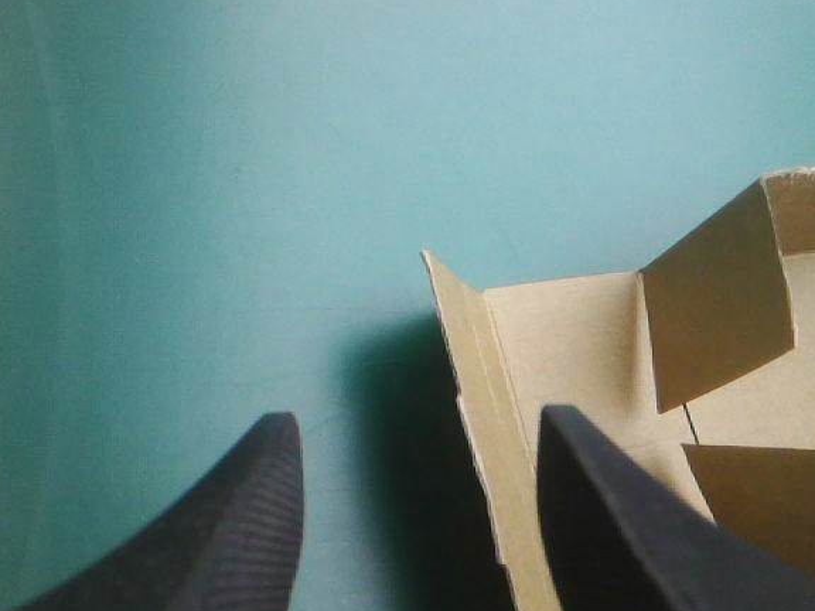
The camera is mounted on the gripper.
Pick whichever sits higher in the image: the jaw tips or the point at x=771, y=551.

In the image, the jaw tips appear higher than the point at x=771, y=551.

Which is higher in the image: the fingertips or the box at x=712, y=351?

The box at x=712, y=351 is higher in the image.

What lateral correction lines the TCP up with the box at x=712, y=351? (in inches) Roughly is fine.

Just about 5 in to the right.

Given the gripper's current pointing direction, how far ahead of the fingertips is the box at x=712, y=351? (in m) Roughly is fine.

Still 0.17 m.

